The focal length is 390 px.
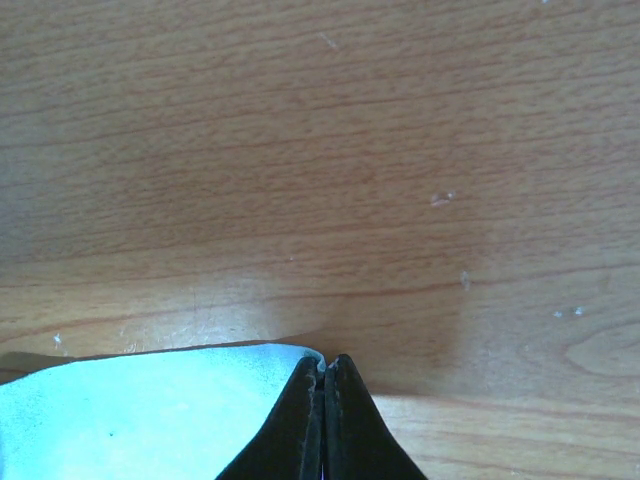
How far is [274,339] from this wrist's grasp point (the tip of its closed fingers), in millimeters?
15

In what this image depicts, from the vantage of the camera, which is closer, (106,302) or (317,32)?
(317,32)

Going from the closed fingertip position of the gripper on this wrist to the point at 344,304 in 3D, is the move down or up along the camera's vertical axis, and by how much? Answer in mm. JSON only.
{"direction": "up", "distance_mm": 17}

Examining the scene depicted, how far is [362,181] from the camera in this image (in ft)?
0.28

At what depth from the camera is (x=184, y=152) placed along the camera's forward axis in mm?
87

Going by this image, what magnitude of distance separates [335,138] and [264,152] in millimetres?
16

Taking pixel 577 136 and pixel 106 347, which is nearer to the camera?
pixel 577 136

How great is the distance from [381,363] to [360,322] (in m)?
0.01

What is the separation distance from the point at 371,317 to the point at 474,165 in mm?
41

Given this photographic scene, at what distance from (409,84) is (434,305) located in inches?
1.89

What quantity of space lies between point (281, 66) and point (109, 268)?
64 millimetres

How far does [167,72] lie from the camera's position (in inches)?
3.27

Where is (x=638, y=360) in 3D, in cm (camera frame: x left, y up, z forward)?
(-7.1, -2.7, 8.6)

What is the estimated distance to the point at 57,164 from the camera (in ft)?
0.30

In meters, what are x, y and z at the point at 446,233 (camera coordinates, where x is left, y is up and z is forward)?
(-0.027, 0.001, 0.084)

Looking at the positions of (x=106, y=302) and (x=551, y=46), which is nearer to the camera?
(x=551, y=46)

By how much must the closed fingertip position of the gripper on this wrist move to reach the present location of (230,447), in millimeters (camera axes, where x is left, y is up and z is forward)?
(26, -25, 11)

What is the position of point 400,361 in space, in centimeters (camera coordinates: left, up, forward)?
(-1.9, -3.0, 9.4)

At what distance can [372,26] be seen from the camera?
0.249 ft

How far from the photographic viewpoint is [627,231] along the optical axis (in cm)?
8.0

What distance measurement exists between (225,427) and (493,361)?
7.1cm

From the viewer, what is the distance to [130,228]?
9.4 centimetres

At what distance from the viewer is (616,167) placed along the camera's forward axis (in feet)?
0.25

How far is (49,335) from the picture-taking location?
105 millimetres

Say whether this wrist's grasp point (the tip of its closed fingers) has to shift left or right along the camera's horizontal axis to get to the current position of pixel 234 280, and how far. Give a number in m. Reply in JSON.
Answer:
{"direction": "left", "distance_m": 0.022}
